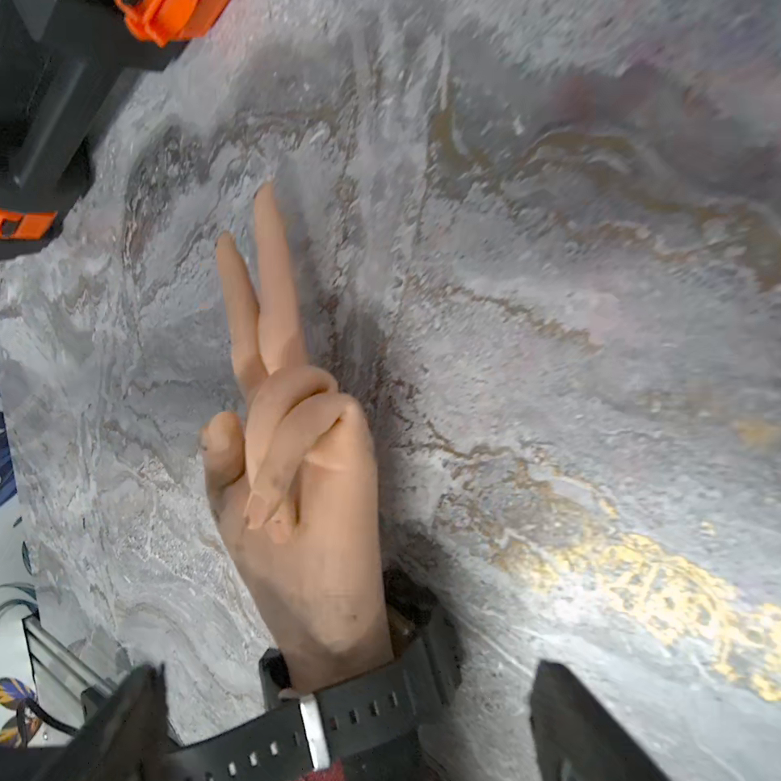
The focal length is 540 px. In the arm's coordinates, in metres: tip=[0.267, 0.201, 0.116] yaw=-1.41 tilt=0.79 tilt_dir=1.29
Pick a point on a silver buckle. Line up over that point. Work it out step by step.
Silver buckle: at (315, 734)
Where the gripper would land: (587, 517)
Gap right in the picture ≈ -0.063 m
Gap up in the picture ≈ -0.072 m
Picture right, in the arm's axes = (cos(yaw), sin(yaw)) = (cos(-1.41), sin(-1.41)) = (0.160, -0.987)
Picture up, in the arm's axes = (-sin(yaw), cos(yaw)) = (0.987, 0.160)
Move = gap right · picture right + gap up · picture up = -0.063 · (0.160, -0.987) + (-0.072) · (0.987, 0.160) = (-0.081, 0.051) m
New position = tip + move = (0.267, 0.201) + (-0.081, 0.051) = (0.186, 0.252) m
Length of the move = √((-0.081)² + 0.051²) = 0.096 m
Lined up before the move (within 0.02 m)? 0.096 ≥ 0.02, so no
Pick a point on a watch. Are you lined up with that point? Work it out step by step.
Watch: at (382, 713)
Where the gripper would land: (587, 517)
Gap right in the picture ≈ -0.049 m
Gap up in the picture ≈ -0.067 m
Picture right, in the arm's axes = (cos(yaw), sin(yaw)) = (cos(-1.41), sin(-1.41)) = (0.160, -0.987)
Picture up, in the arm's axes = (-sin(yaw), cos(yaw)) = (0.987, 0.160)
Move = gap right · picture right + gap up · picture up = -0.049 · (0.160, -0.987) + (-0.067) · (0.987, 0.160) = (-0.074, 0.038) m
New position = tip + move = (0.267, 0.201) + (-0.074, 0.038) = (0.193, 0.239) m
Length of the move = √((-0.074)² + 0.038²) = 0.083 m
Lined up (within 0.02 m)? 0.083 ≥ 0.02, so no
